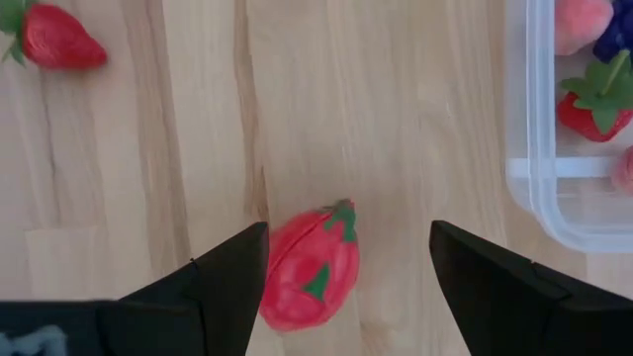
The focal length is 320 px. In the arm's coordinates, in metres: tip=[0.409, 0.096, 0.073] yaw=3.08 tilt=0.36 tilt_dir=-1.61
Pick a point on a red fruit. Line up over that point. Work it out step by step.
Red fruit: at (312, 267)
Going straight down, the gripper lands at: (341, 220)
Error right in the image ≈ -0.014 m
Error up in the image ≈ -0.020 m
Image right, in the arm's axes = (cos(yaw), sin(yaw)) = (cos(3.08), sin(3.08)) = (-0.998, 0.062)
Image up, in the arm's axes = (-sin(yaw), cos(yaw)) = (-0.062, -0.998)
Move = error right × image right + error up × image up = -0.014 × (-0.998, 0.062) + (-0.020) × (-0.062, -0.998) = (0.015, 0.019) m
New position = tip + move = (0.409, 0.096) + (0.015, 0.019) = (0.424, 0.115) m
Length of the move = √(0.015² + 0.019²) = 0.024 m
Lined up before moving (within 0.02 m)? 0.024 ≥ 0.02, so no
